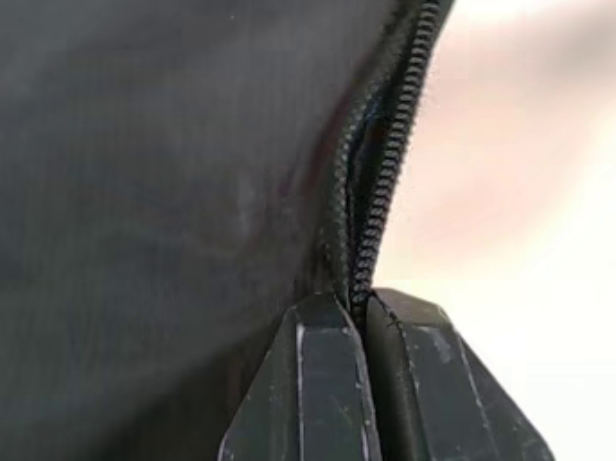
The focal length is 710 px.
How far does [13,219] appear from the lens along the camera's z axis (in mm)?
136

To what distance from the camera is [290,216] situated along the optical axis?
0.119 meters

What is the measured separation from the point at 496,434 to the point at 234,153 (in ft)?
0.255

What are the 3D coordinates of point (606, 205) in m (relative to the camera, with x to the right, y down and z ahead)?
(0.081, -0.007, 0.195)

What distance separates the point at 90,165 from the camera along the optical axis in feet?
0.448

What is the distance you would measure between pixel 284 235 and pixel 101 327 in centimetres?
3.3

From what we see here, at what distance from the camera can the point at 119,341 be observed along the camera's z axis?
0.366 ft

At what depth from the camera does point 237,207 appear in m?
0.122

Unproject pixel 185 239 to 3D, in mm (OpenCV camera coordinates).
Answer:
(-21, 2, 121)

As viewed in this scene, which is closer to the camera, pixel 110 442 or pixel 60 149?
pixel 110 442

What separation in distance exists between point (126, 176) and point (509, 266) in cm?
9.3

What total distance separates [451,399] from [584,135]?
0.527ft

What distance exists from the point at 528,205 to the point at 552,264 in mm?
18

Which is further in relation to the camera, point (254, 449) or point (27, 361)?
point (27, 361)

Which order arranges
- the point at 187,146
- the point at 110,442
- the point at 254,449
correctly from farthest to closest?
the point at 187,146 > the point at 110,442 > the point at 254,449

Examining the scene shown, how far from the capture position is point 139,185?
13.0cm

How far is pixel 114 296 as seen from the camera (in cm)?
11.8

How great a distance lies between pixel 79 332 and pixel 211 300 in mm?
23

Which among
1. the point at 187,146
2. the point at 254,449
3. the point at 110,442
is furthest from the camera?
the point at 187,146

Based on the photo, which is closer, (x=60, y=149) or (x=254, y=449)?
(x=254, y=449)

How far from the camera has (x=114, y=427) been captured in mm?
101

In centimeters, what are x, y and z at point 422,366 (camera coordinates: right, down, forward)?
(1.2, 1.4, 7.2)

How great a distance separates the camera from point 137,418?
0.332 ft
